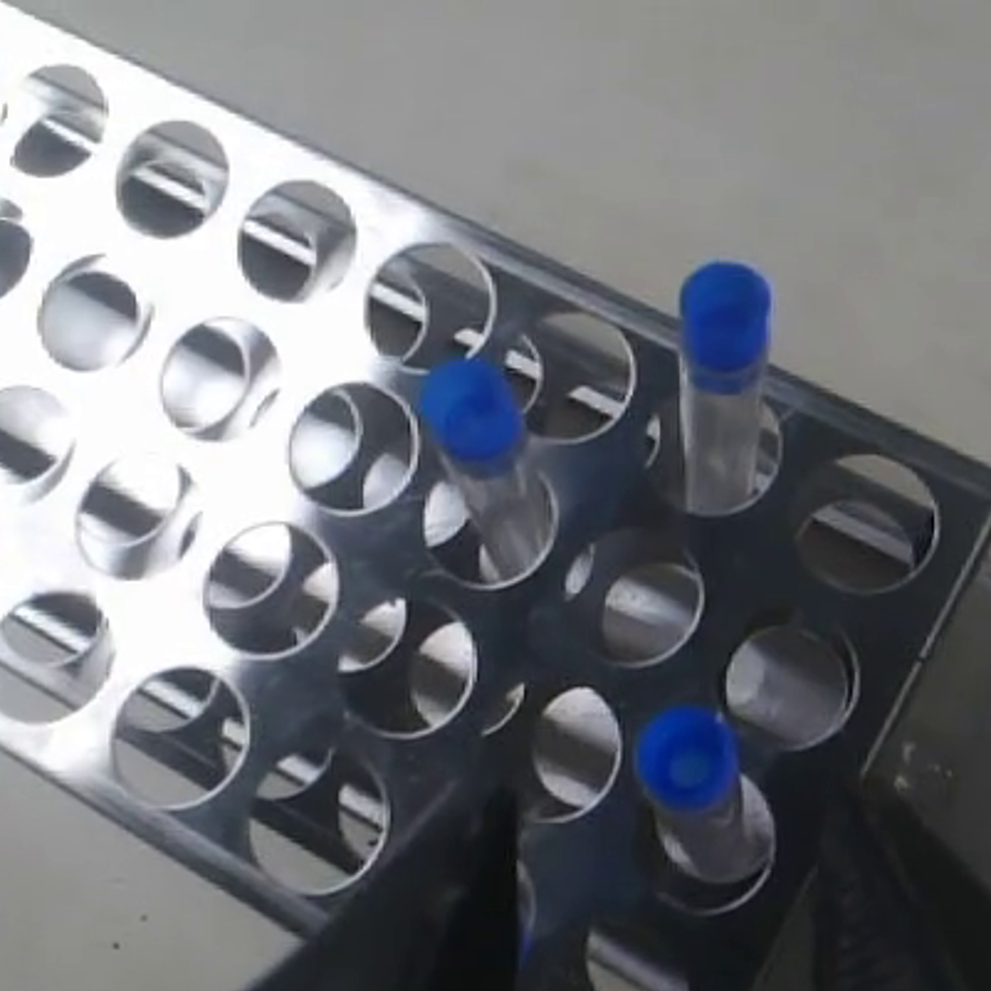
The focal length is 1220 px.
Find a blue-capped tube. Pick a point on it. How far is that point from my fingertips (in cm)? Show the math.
Where the fingertips would meet: at (670, 865), depth ≈ 12.0 cm
Blue-capped tube: at (725, 297), depth ≈ 15.3 cm
Forward = object depth - fingertip depth = 15.3 - 12.0 = 3.3 cm
Right of the fingertips ≈ 0.7 cm
Down from the fingertips ≈ -6.3 cm
Straight-line distance = √(forward² + right² + down²) = √(3.3² + 0.7² + (-6.3)²) = 7.1 cm
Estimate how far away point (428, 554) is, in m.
0.189
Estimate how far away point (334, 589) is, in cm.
19.1
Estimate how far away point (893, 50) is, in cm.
28.8
